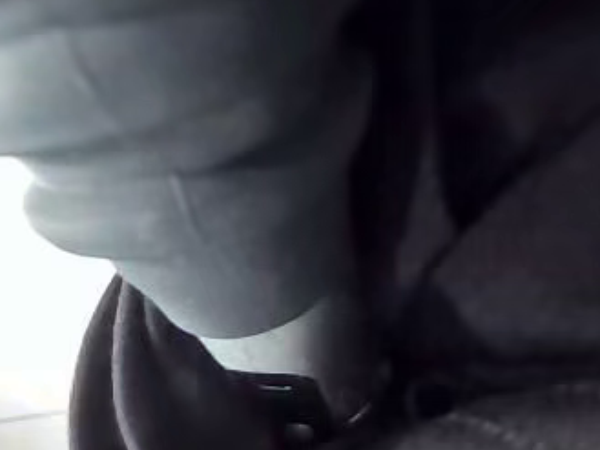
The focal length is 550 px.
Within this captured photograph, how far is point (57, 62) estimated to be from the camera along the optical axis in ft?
0.202

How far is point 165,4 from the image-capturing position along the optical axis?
70 millimetres

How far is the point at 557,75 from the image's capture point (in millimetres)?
74

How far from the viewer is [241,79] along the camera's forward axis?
0.209 feet

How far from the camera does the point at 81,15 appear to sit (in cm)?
6.1

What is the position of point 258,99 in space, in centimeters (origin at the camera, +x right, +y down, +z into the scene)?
(-0.4, -1.3, 6.1)

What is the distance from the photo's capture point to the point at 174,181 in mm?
73

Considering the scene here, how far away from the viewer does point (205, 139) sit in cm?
6.8

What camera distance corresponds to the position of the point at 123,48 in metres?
0.067

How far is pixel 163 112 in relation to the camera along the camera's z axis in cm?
6.6

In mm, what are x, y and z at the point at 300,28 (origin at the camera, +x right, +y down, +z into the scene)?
(0, -22, 64)

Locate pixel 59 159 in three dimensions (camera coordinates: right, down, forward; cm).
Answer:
(-2.7, -0.7, 6.6)
